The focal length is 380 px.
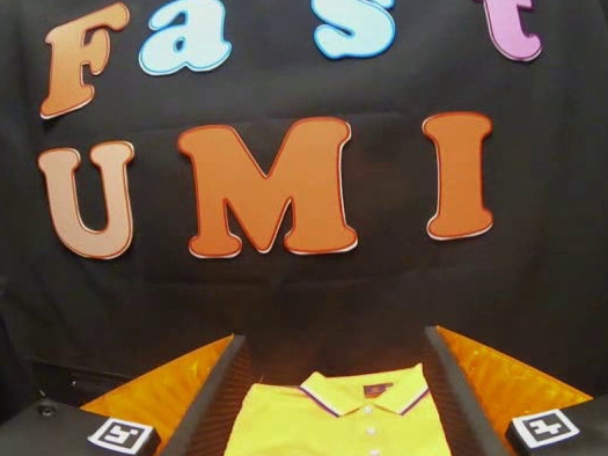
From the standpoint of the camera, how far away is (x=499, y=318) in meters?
0.81

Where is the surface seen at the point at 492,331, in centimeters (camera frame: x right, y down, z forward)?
(44.8, 30.3, 81.4)

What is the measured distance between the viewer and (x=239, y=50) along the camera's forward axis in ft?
2.50

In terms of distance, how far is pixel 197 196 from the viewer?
2.610ft

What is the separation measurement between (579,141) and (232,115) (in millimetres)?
859

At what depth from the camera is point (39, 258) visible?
837mm

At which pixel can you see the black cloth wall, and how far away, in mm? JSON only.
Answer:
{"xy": [304, 299], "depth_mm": 820}

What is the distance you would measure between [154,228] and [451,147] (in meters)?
0.69

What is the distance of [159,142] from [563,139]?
96.9 cm

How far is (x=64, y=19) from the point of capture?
0.75 m

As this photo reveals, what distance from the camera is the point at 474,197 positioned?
2.554 feet

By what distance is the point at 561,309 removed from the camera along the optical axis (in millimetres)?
803

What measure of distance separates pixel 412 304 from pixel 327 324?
0.20 m

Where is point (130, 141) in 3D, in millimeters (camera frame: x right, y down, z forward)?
(-405, -215, 789)

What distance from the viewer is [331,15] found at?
74.3 centimetres
